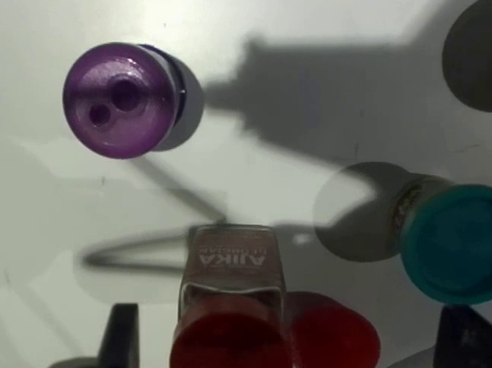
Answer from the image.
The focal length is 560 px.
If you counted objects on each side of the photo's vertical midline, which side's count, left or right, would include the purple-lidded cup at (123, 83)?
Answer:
left
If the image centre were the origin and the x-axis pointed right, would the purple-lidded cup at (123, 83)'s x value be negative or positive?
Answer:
negative
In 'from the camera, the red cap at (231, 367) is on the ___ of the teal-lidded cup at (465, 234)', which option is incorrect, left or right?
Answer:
right
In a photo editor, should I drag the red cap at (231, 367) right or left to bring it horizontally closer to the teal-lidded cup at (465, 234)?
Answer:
right
